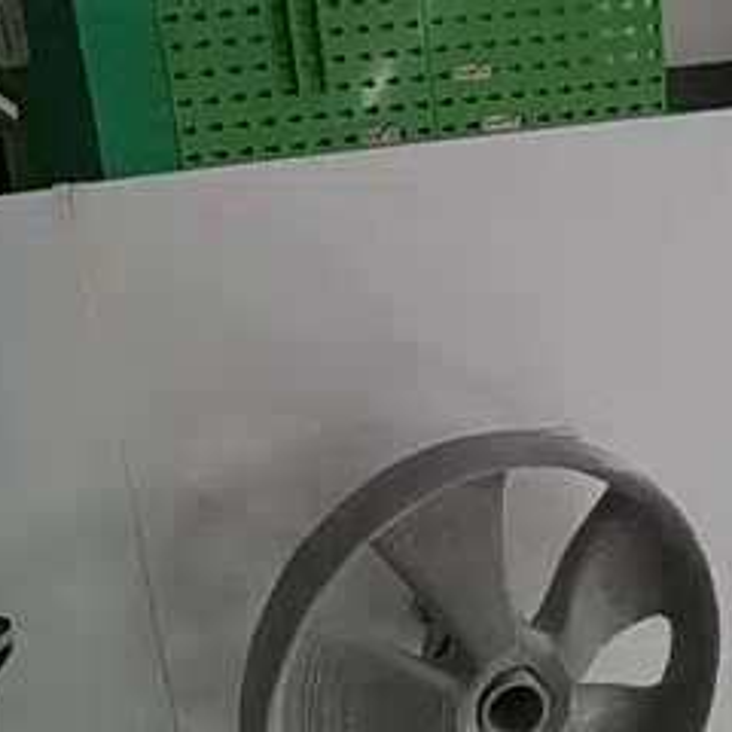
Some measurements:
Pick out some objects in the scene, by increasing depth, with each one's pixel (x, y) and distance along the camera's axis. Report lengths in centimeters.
gray metal wheel: [434, 513]; 34.0 cm
green perforated panel: [251, 80]; 115.8 cm
green perforated panel: [498, 65]; 121.5 cm

